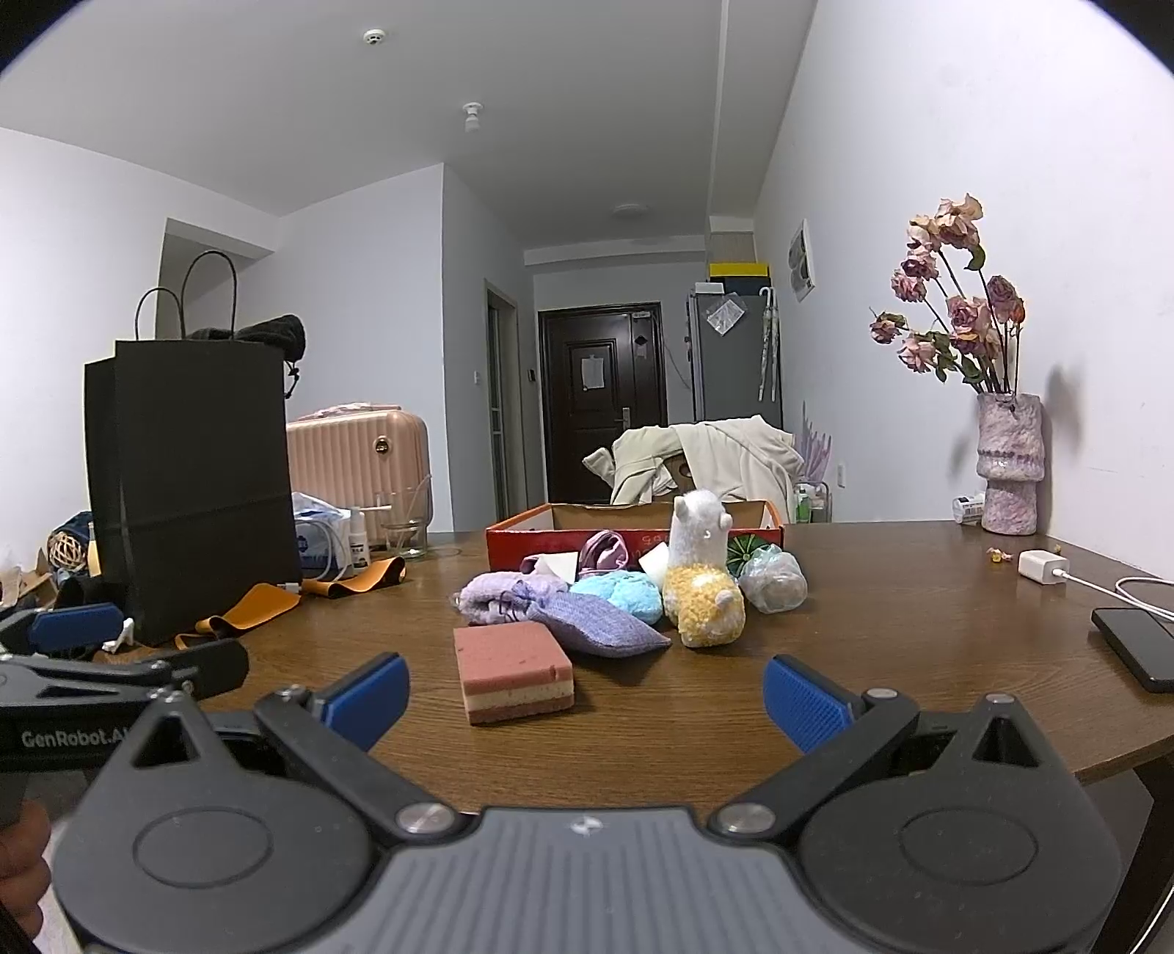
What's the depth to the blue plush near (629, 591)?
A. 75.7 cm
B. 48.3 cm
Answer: B
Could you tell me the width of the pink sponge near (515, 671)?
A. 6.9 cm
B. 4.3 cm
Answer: A
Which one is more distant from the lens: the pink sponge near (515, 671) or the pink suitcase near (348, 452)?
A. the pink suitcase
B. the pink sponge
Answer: A
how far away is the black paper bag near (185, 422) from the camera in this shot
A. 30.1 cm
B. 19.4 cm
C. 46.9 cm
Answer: C
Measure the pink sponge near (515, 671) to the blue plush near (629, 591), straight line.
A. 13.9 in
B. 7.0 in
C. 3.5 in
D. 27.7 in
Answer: B
